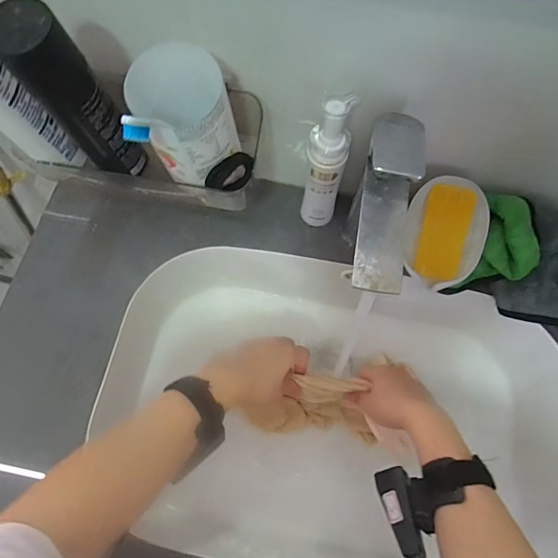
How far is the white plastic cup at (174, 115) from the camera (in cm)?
38.8
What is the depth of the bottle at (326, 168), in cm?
45.0
